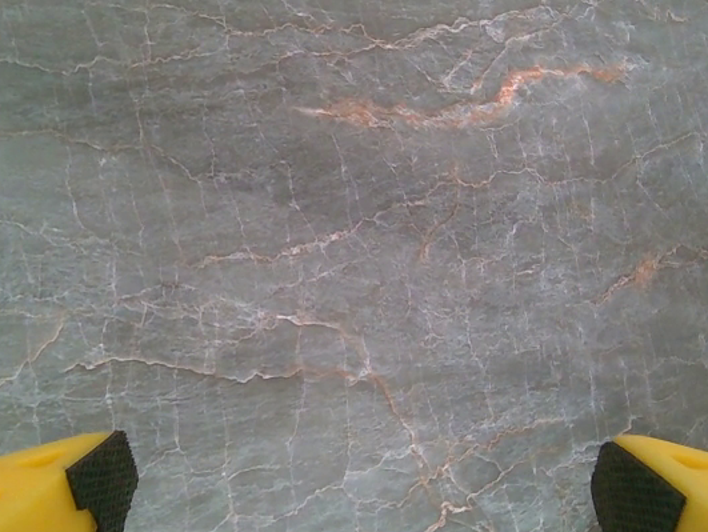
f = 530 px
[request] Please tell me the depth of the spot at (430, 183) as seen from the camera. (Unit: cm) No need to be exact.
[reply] It's 22 centimeters away.
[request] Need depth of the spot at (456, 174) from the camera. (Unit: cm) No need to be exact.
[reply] Approximately 22 centimeters.
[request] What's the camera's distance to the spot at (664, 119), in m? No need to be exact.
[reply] 0.27 meters or so.
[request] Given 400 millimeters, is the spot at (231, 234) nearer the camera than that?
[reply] yes
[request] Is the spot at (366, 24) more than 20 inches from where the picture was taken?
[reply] no
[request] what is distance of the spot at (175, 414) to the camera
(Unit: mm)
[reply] 176 millimeters from the camera.
